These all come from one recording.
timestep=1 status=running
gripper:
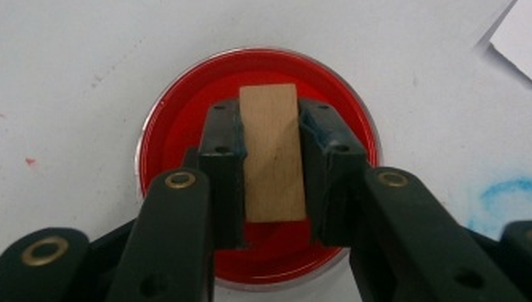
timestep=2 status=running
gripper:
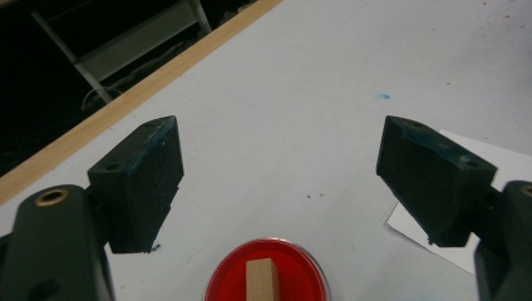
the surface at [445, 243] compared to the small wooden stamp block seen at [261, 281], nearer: The surface at [445, 243]
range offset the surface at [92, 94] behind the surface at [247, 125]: 120.3 cm
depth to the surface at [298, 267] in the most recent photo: 17.3 cm
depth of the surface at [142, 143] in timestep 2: 8.3 cm
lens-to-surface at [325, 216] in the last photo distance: 20.4 cm
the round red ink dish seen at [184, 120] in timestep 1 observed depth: 11.5 cm
